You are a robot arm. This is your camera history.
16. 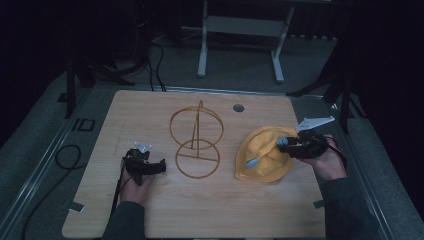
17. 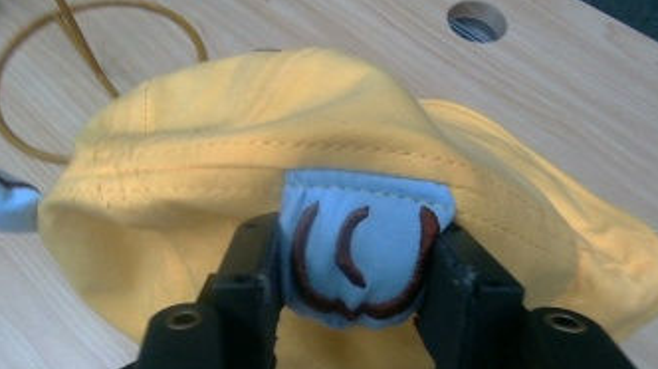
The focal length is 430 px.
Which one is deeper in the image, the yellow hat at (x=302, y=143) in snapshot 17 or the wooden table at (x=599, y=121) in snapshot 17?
The wooden table.

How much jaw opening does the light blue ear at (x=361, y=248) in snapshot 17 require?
3.1 centimeters.

